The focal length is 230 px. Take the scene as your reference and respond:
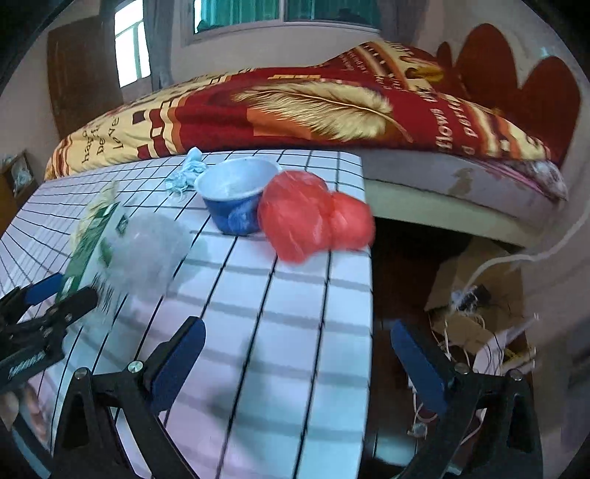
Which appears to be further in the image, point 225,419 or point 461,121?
point 461,121

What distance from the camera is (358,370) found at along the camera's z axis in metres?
0.135

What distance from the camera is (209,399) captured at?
0.120 metres

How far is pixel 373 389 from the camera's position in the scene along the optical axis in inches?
19.17

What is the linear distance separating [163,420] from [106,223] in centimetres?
18.5

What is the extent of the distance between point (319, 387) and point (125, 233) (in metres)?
0.196

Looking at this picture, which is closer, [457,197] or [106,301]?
[106,301]

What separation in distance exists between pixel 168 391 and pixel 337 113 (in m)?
0.421

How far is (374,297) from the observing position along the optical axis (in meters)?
0.690

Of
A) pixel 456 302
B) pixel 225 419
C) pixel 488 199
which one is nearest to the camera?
pixel 225 419

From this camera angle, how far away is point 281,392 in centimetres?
12.6

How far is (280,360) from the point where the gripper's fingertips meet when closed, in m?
0.039

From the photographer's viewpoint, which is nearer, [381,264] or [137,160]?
[137,160]

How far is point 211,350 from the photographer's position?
0.473 ft

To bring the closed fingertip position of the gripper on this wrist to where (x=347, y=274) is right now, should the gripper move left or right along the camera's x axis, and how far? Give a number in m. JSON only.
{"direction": "right", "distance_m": 0.041}

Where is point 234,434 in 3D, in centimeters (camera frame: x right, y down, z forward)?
(-3.9, 11.4, 10.5)

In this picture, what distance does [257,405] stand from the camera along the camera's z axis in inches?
4.71

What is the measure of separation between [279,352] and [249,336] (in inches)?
0.98

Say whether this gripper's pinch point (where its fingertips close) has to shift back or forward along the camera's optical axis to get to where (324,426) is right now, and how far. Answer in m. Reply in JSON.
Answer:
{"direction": "back", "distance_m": 0.019}

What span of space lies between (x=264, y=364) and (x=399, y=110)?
0.440 metres

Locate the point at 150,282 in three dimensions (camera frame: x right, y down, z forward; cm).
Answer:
(-12.7, 2.5, 16.5)

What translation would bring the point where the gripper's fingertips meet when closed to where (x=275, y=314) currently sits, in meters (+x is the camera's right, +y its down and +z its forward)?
(-0.017, 0.008, 0.035)

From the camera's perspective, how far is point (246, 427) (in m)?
0.109

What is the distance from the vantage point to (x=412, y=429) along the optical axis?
1.294 ft

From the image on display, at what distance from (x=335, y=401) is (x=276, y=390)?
3.9 cm

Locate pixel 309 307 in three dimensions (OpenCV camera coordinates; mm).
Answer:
(10, 40, 168)

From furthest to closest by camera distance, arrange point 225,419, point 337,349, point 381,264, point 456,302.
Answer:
point 381,264
point 456,302
point 337,349
point 225,419
